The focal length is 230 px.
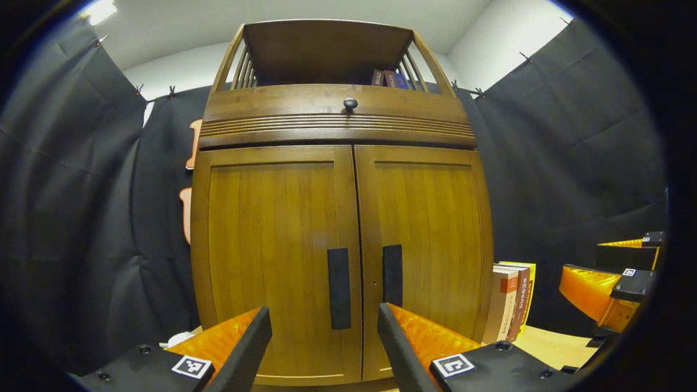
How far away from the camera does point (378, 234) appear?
1.255 ft

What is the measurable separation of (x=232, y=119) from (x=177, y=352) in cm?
44.0

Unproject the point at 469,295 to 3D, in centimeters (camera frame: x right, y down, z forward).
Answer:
(25.5, 22.6, 38.3)

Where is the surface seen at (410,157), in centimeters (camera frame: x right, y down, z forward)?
(12.0, -8.3, 42.3)

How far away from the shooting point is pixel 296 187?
37.6cm

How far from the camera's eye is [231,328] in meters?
0.097

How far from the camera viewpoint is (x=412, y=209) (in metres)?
0.402

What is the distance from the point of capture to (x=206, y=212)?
32.9 centimetres

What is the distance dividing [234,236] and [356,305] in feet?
0.804

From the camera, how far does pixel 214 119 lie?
378 millimetres

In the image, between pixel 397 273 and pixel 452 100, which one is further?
pixel 452 100

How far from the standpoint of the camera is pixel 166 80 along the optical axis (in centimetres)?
104.8

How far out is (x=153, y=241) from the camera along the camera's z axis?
0.803 m

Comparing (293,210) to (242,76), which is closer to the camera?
(293,210)

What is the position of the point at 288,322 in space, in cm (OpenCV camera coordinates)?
(-9.6, 24.6, 32.5)

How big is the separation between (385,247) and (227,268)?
0.257 meters

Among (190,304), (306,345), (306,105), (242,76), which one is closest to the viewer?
(306,345)

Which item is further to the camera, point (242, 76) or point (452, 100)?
point (242, 76)

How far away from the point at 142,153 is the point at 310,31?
106.3 centimetres

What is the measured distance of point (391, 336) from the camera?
10.6 centimetres

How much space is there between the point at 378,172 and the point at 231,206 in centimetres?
26.4

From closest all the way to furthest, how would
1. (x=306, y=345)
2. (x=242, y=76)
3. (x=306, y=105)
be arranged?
(x=306, y=345) < (x=306, y=105) < (x=242, y=76)

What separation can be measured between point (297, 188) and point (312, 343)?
1.039 feet
